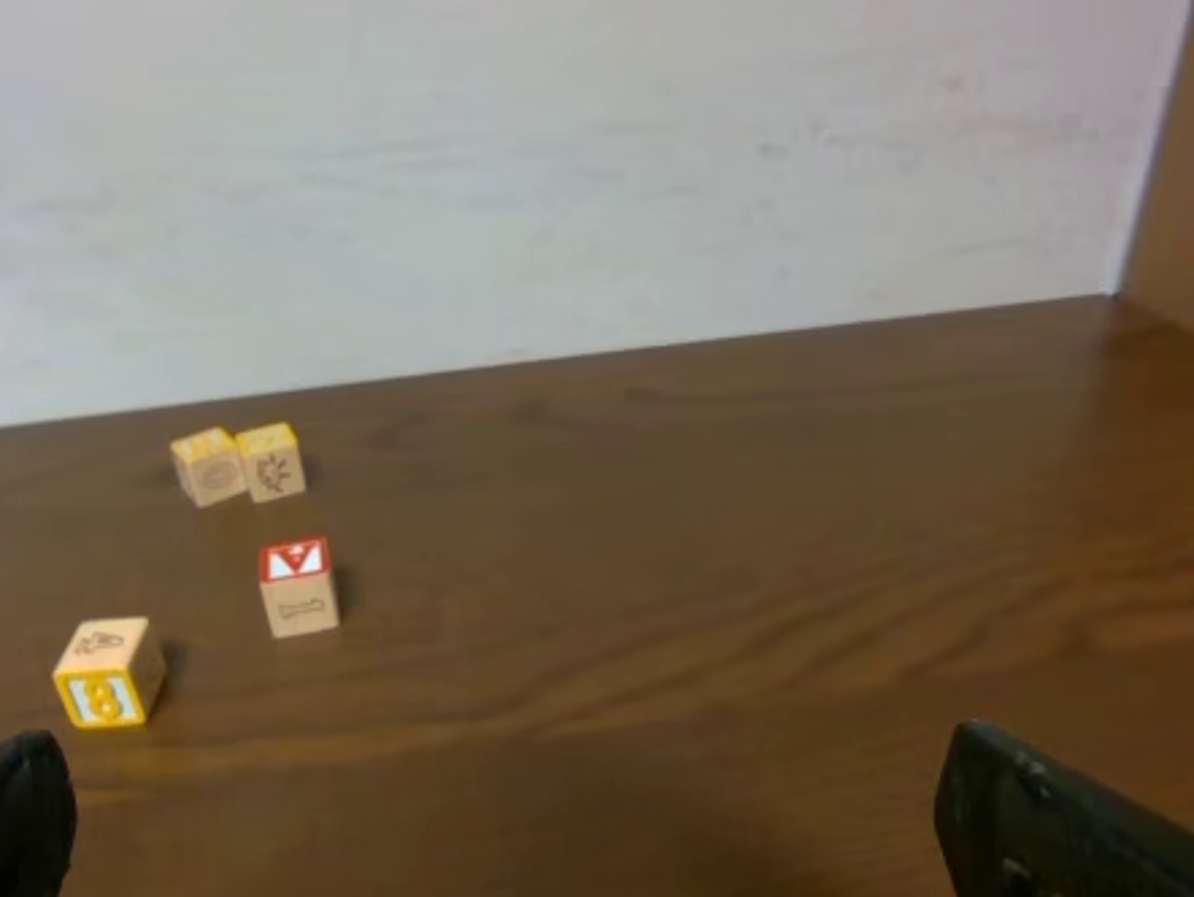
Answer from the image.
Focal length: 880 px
Edge to edge, how wide is the block near (106, 674)? -> 1.6 inches
what is distance of the block near (106, 674) to the camera -> 13.1 inches
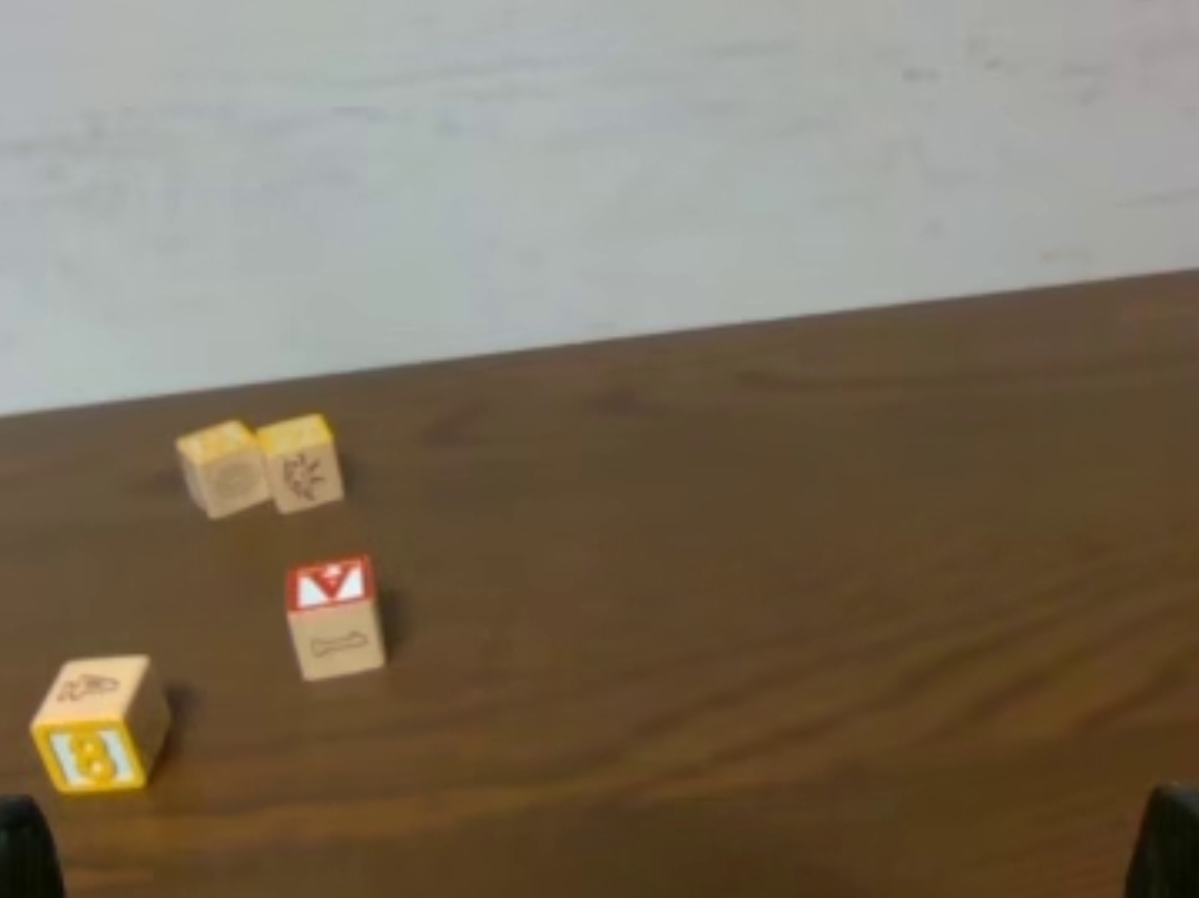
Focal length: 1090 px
what is distance of the block near (101, 722) to the camera -> 13.1 inches
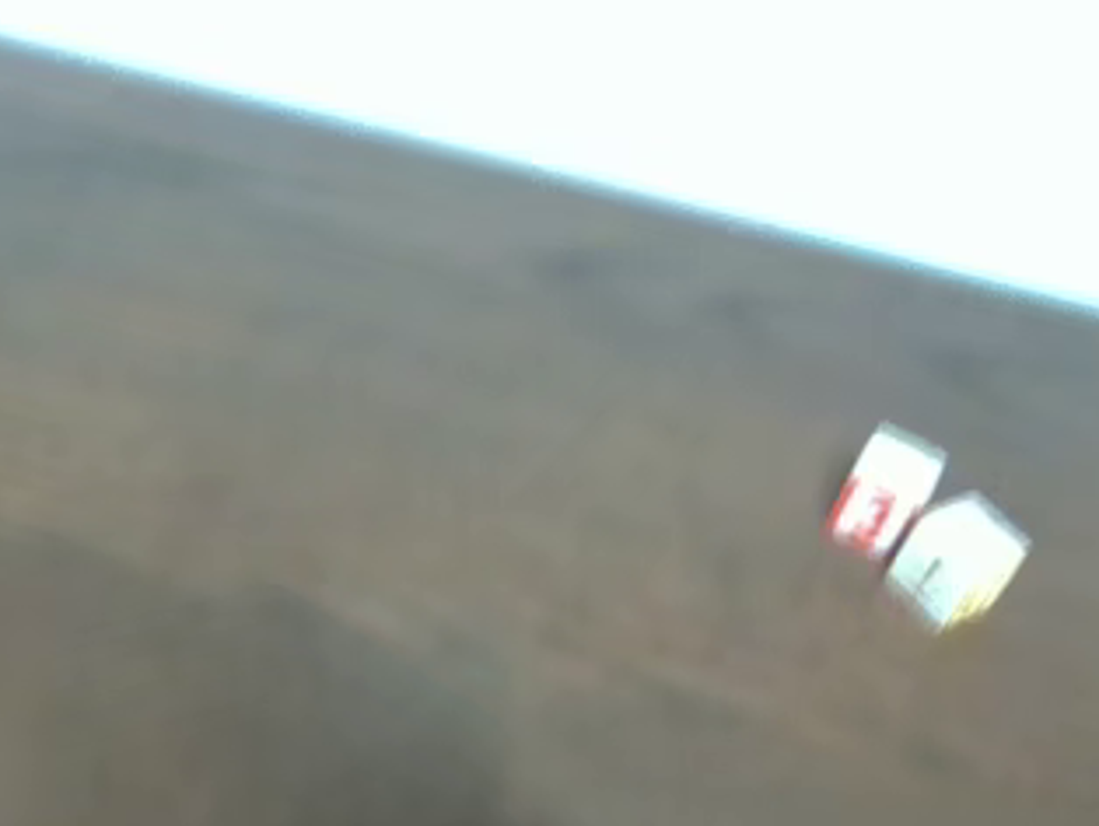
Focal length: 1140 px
what is distance of the block near (960, 558) to the camera -> 16.0 inches
